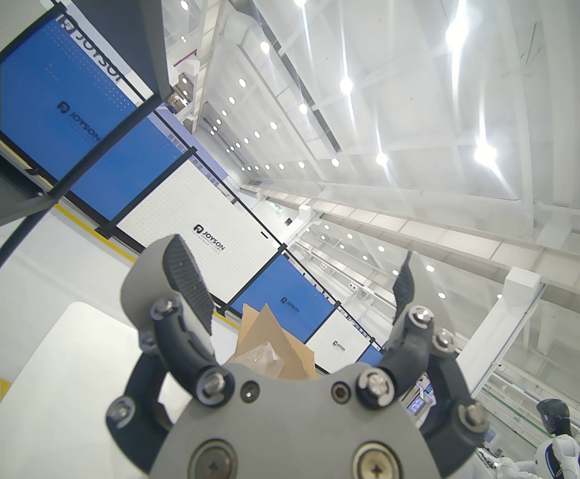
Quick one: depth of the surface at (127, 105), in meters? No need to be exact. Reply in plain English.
The range from the camera to the surface at (127, 105) is 1.8 meters.

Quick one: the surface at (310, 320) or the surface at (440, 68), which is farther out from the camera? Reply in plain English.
Between the surface at (440, 68) and the surface at (310, 320), the object deeper in the scene is the surface at (440, 68).

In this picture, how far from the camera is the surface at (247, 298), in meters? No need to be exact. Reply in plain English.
The photo places the surface at (247, 298) at a depth of 2.8 meters.

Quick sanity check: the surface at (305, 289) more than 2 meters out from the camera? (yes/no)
Yes

